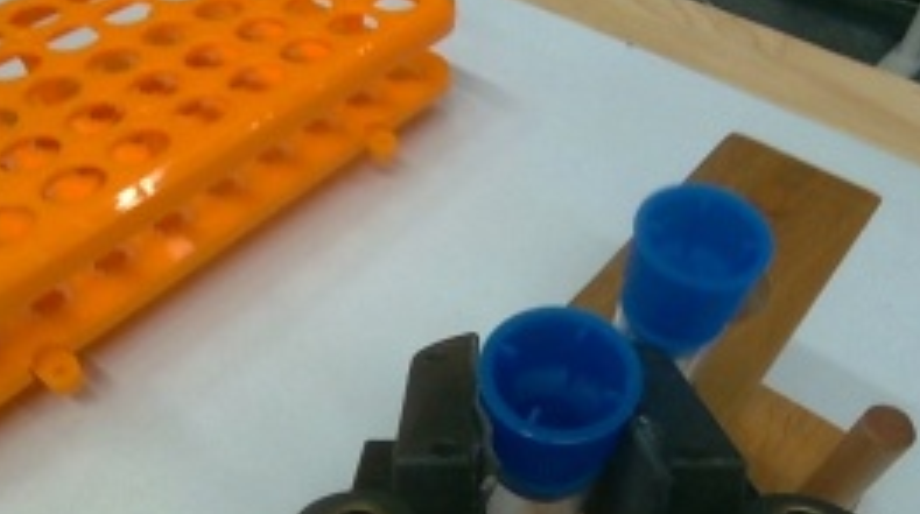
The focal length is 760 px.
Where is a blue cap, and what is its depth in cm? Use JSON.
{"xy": [557, 368], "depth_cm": 8.6}
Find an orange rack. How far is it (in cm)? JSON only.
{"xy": [1, 180], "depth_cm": 21.1}
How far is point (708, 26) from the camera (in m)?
0.400
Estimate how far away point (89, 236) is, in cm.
20.3
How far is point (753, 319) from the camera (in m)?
0.134
